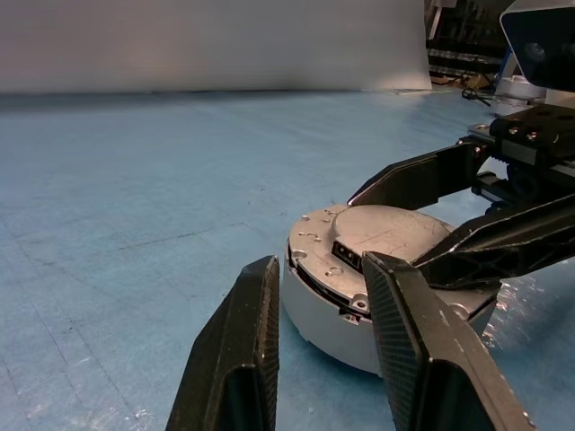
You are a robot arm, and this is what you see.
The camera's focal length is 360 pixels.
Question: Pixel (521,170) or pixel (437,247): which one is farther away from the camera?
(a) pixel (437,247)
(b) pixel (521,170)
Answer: b

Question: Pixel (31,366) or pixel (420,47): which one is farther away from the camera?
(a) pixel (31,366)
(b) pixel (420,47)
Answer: b

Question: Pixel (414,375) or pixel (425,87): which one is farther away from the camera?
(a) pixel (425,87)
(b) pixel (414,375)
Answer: a

